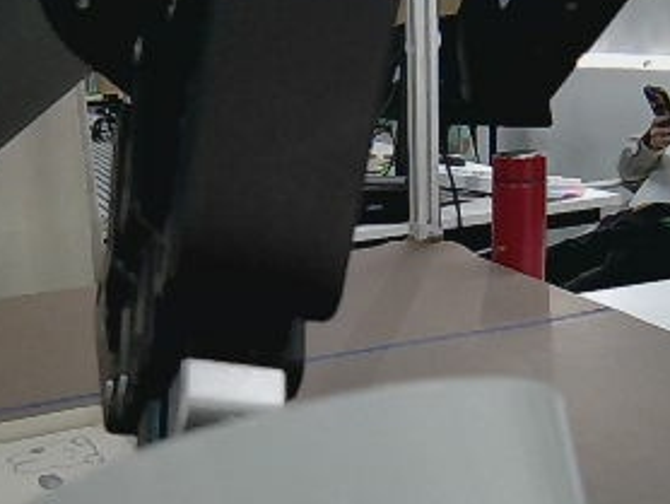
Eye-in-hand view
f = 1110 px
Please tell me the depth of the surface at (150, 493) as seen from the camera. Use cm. 11.4 cm
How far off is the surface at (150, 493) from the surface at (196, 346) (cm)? 11.7 cm
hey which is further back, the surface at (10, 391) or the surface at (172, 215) the surface at (10, 391)
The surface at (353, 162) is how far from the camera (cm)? 22.5 cm
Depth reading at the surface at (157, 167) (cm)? 23.3 cm
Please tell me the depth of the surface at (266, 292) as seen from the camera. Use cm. 22.5 cm
